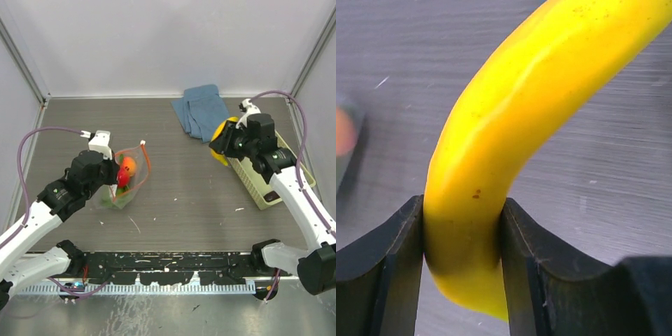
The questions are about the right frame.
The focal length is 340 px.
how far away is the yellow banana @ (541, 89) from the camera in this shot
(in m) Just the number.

0.097

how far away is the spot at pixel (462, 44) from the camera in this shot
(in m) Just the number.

0.407

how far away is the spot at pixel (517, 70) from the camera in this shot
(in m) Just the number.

0.097

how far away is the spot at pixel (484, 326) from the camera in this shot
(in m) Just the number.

0.383

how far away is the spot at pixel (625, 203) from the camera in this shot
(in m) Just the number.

0.334

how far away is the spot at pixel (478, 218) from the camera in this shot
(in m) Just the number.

0.117

